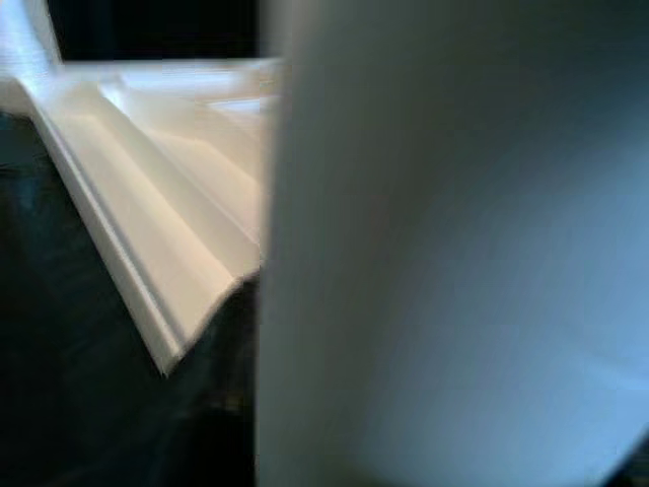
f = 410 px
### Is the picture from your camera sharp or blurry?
It is blurry, with soft, smeared edges.

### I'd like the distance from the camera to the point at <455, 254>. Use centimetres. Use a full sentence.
Relative to the camera, the point at <455, 254> sits at a depth of 5.3 cm.

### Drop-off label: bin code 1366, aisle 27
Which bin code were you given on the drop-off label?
The bin code is 1366.

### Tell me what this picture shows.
It is a blurry close view of a large pale grey surface on the right, with a cream-coloured ridged object against a dark area on the left.

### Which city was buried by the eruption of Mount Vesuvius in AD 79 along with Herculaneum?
Pompeii was buried along with Herculaneum.

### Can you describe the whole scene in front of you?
A smooth pale grey surface, with a bluish tint in places, fills much of the right side of the view. To its left is a cream-coloured object with long ridges or channels that is partly hidden behind it. The area below that object is very dark, and there is another black patch near the top.

